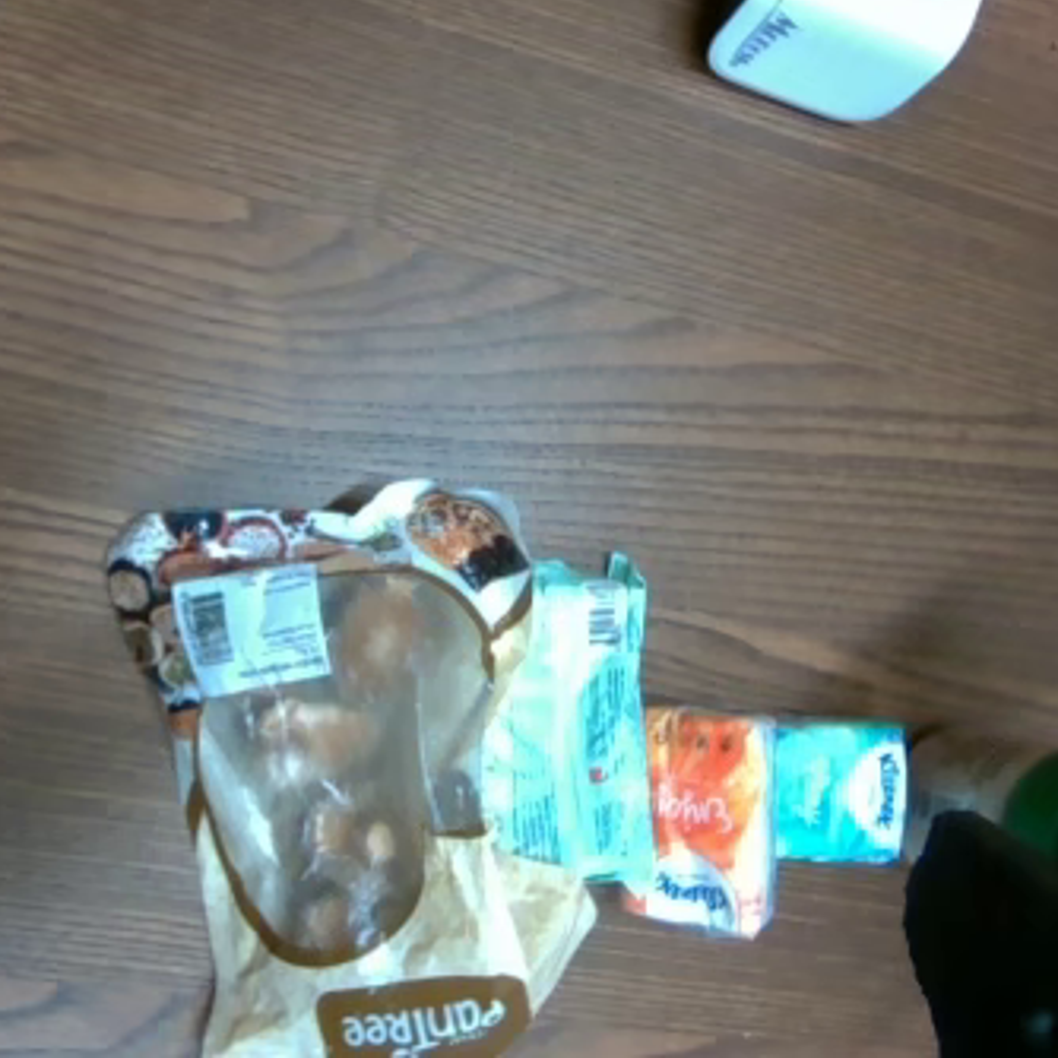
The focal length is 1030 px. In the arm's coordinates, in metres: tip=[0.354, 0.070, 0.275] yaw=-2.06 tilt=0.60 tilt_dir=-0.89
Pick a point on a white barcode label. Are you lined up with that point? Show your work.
White barcode label: pixel (245, 616)
Spot straight below the gripper: (210, 660)
Error right in the image ≈ 0.010 m
Error up in the image ≈ 0.015 m
Image right, in the arm's axes = (cos(yaw), sin(yaw)) = (cos(-2.06), sin(-2.06)) = (-0.470, -0.883)
Image up, in the arm's axes = (-sin(yaw), cos(yaw)) = (0.883, -0.470)
Move = error right · image right + error up · image up = 0.010 · (-0.470, -0.883) + 0.015 · (0.883, -0.470) = (0.009, -0.016) m
Target = tip + move = (0.354, 0.070) + (0.009, -0.016) = (0.363, 0.054) m
Distance to move = √(0.009² + (-0.016)²) = 0.018 m
Lined up (within 0.02 m)? 0.018 < 0.02, so yes
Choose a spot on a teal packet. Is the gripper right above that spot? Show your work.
Teal packet: pixel (837, 761)
Spot straight below the gripper: (210, 660)
Error right in the image ≈ 0.241 m
Error up in the image ≈ -0.040 m
Image right, in the arm's axes = (cos(yaw), sin(yaw)) = (cos(-2.06), sin(-2.06)) = (-0.470, -0.883)
Image up, in the arm's axes = (-sin(yaw), cos(yaw)) = (0.883, -0.470)
Move = error right · image right + error up · image up = 0.241 · (-0.470, -0.883) + (-0.040) · (0.883, -0.470) = (-0.149, -0.194) m
Target = tip + move = (0.354, 0.070) + (-0.149, -0.194) = (0.205, -0.124) m
Distance to move = √((-0.149)² + (-0.194)²) = 0.245 m
Lined up (within 0.02 m)? 0.245 ≥ 0.02, so no
